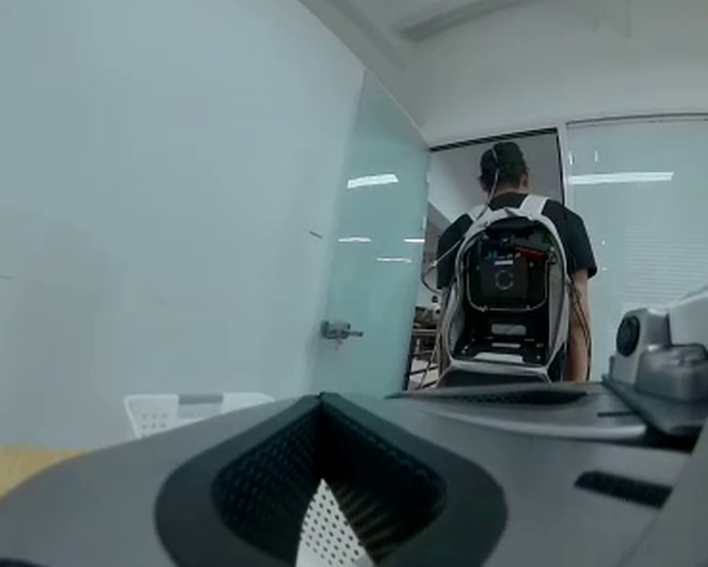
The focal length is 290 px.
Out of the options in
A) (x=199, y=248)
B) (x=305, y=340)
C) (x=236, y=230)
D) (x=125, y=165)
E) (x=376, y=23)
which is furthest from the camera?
(x=376, y=23)

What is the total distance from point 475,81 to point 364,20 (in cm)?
97.1

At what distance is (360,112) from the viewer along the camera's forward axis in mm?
1405

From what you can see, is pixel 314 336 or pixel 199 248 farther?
pixel 314 336

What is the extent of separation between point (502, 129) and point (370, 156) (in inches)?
40.69

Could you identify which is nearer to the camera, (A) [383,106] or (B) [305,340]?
(B) [305,340]

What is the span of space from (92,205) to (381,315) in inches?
56.47

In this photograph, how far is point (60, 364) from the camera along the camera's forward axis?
22.05 inches

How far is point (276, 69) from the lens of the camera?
3.255 feet

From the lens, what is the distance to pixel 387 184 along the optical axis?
5.339ft

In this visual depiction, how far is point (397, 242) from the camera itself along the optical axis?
68.09 inches

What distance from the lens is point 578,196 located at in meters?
1.424

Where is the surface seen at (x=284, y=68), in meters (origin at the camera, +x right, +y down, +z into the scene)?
(-0.283, -0.926, 1.020)

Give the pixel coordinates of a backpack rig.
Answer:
[521,280]

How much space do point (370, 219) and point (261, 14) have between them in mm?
1125

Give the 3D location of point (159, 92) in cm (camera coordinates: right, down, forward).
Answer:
(-60.2, -59.3, 66.9)

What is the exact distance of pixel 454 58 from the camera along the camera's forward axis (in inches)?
77.14

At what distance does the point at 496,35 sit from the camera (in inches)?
69.70
